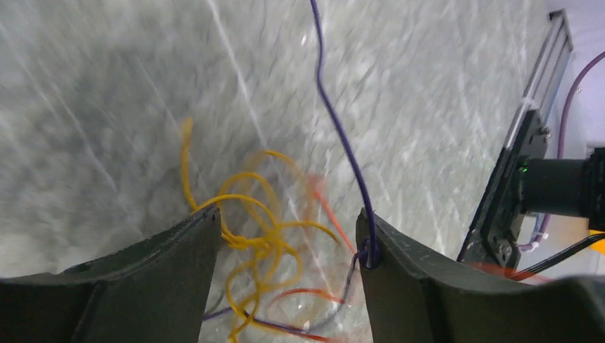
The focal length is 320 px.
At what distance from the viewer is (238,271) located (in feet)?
0.543

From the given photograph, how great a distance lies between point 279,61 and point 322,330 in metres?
0.167

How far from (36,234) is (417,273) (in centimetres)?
13.0

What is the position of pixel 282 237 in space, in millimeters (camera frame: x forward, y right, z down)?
(182, -12, 38)

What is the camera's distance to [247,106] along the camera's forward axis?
0.544ft

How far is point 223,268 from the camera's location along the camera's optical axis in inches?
6.32

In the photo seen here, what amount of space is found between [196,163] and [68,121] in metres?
0.052

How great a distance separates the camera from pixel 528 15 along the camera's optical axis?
40.0 cm

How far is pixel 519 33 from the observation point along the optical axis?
386mm

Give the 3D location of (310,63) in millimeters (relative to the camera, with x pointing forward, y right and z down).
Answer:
(190, 5, -64)

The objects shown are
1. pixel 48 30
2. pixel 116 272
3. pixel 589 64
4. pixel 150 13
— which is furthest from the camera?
pixel 589 64

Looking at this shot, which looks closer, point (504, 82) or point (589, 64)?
point (504, 82)

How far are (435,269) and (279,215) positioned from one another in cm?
11.2

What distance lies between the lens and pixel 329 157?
20.2 cm

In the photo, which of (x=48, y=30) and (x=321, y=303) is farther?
(x=321, y=303)

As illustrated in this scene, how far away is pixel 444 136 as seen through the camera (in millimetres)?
286

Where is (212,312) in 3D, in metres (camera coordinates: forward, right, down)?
(0.158, -0.045, 0.070)

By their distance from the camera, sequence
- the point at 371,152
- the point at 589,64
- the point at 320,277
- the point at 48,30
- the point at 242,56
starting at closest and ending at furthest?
the point at 48,30 → the point at 242,56 → the point at 320,277 → the point at 371,152 → the point at 589,64

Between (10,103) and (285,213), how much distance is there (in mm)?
127

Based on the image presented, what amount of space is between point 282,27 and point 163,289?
14.6 cm

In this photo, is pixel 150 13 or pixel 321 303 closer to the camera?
pixel 150 13

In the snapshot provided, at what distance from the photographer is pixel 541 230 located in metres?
0.430

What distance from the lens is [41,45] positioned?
4.51 inches
